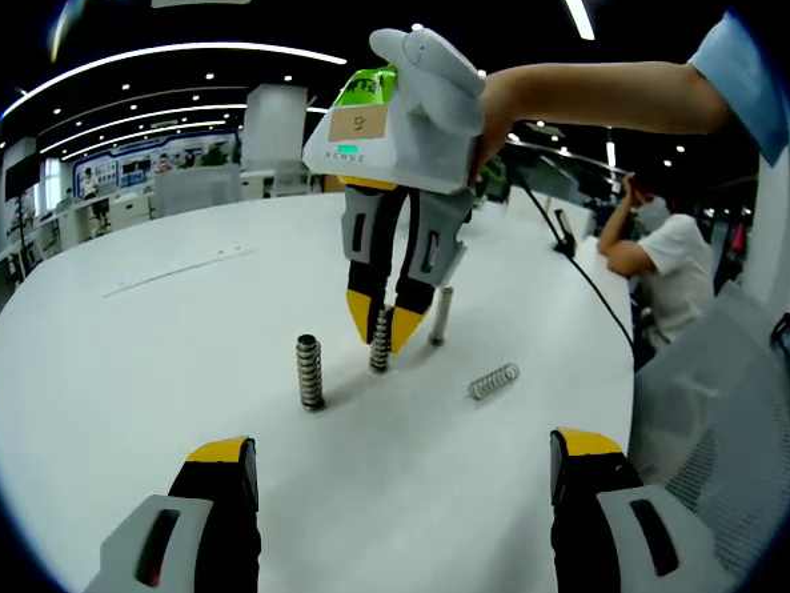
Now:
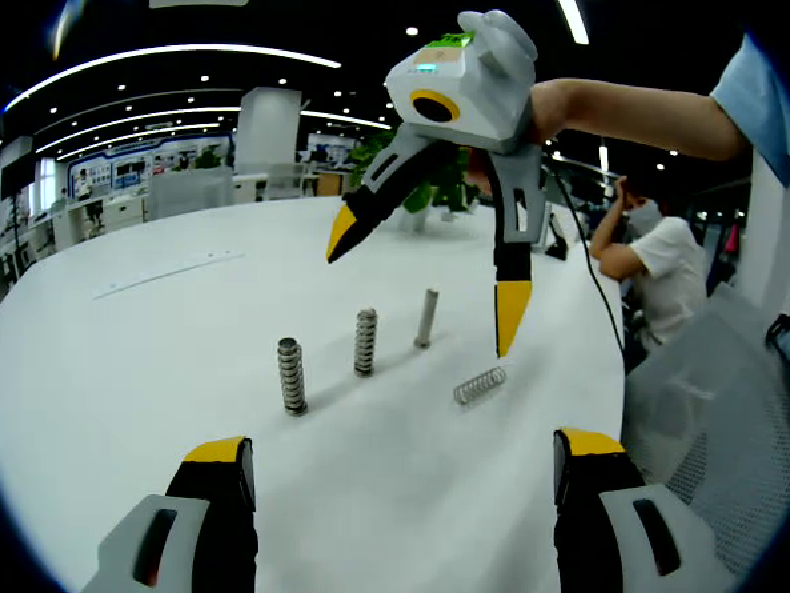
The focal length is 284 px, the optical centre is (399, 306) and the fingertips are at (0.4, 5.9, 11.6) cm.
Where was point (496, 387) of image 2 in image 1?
[509, 383]
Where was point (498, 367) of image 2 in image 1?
[512, 363]
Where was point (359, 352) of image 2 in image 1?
[374, 348]
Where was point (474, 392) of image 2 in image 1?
[489, 388]
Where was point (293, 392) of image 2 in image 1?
[311, 388]
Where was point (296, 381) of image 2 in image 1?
[314, 378]
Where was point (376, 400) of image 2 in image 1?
[390, 396]
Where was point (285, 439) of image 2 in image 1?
[300, 435]
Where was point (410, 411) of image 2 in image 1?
[424, 407]
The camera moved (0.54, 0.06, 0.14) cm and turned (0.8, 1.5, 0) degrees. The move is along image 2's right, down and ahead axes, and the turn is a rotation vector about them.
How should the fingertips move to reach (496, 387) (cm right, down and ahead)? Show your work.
In image 1: (509, 383)
Lens distortion: small
Without the rotation = (509, 383) rotated by (-0.8, -1.5, 0) degrees = (501, 387)
Disparity in x = 501 - 496 = 5 px, too small to triangulate
Depth by eye ≈ 23.7 cm
Right of the camera ≈ 8.7 cm
Down from the camera ≈ 7.3 cm
From the fingertips = (right, down, depth) - fingertips = (8.7, 7.3, 23.7) - (0.4, 5.9, 11.6) = (8.3, 1.4, 12.1) cm
Between the fingers? no
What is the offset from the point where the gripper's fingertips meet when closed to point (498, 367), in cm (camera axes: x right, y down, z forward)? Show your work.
In image 1: (512, 363)
Lens distortion: small
Without the rotation = (512, 363) rotated by (-0.8, -1.5, 0) degrees = (504, 367)
Disparity in x = 504 - 498 = 6 px, too small to triangulate
Depth by eye ≈ 24.2 cm
Right of the camera ≈ 9.0 cm
Down from the camera ≈ 5.5 cm
From the fingertips = (right, down, depth) - fingertips = (9.0, 5.5, 24.2) - (0.4, 5.9, 11.6) = (8.6, -0.4, 12.6) cm
Between the fingers? no
